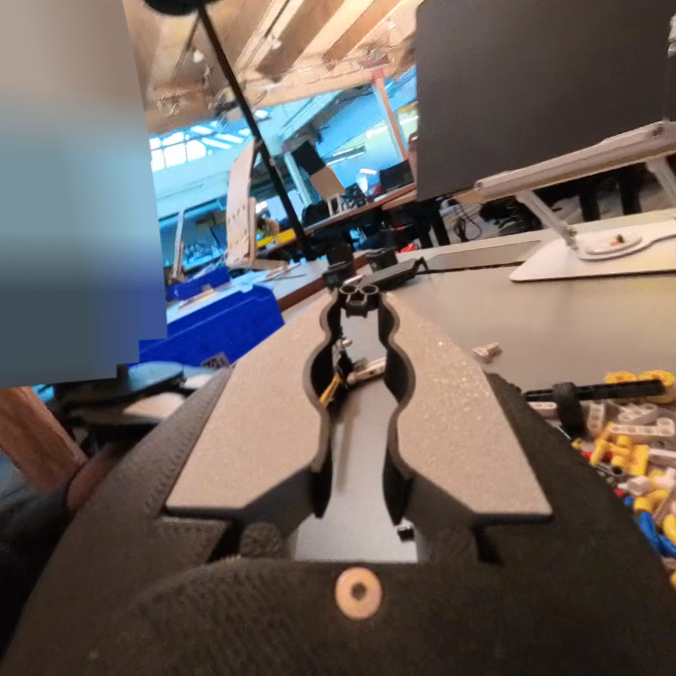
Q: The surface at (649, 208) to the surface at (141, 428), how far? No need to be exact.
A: Around 3.55 meters
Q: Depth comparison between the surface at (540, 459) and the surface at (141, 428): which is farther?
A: The surface at (141, 428)
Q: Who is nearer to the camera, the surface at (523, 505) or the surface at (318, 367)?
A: The surface at (523, 505)
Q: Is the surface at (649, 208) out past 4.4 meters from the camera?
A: No
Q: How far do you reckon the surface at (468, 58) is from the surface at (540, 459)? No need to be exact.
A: Around 0.58 meters
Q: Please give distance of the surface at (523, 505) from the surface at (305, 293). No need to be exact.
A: Around 0.97 meters
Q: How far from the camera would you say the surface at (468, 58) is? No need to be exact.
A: Around 0.48 meters
